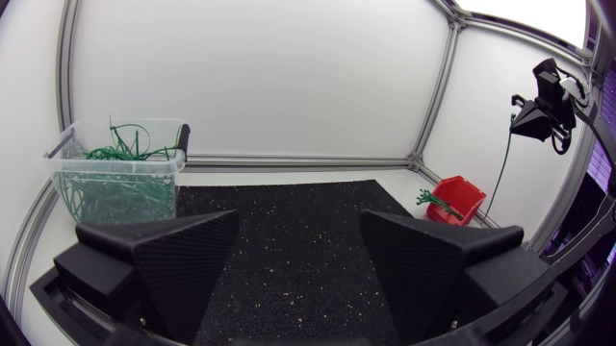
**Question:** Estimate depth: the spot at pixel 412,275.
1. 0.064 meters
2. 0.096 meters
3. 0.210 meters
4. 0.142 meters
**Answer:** 1.

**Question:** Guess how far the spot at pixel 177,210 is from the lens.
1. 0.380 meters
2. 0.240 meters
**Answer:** 1.

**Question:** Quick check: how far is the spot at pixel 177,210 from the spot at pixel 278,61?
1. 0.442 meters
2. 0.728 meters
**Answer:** 1.

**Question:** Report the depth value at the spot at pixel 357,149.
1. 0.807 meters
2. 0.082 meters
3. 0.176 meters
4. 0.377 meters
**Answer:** 1.

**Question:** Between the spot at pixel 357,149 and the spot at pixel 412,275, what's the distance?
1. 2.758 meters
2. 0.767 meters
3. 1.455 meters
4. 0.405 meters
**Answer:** 2.

